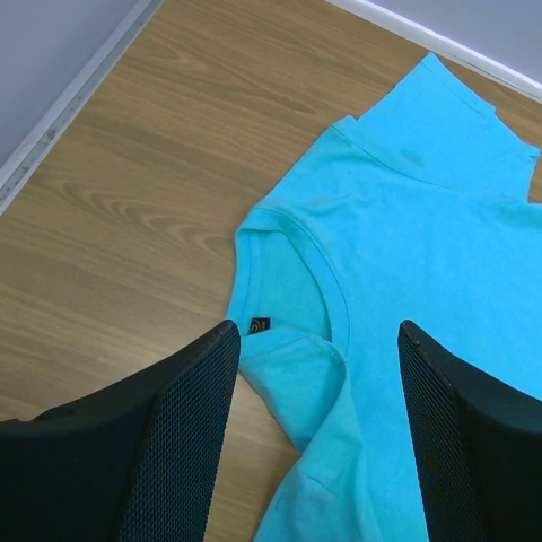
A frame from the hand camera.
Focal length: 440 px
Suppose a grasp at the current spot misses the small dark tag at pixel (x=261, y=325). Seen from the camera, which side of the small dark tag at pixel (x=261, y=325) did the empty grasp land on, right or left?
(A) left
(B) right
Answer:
(B)
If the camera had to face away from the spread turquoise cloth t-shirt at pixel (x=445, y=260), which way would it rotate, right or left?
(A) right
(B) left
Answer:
(B)
